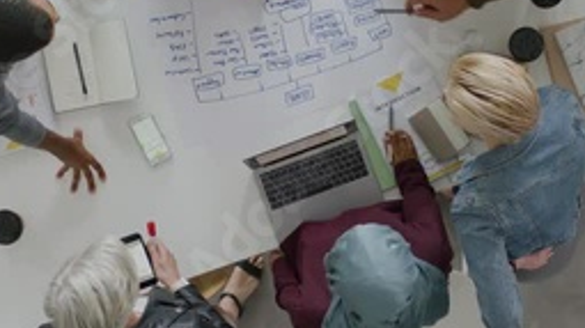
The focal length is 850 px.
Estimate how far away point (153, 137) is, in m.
2.107
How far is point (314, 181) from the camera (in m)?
2.104
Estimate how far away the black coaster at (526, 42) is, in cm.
207.6
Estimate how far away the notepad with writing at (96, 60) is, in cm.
213.3
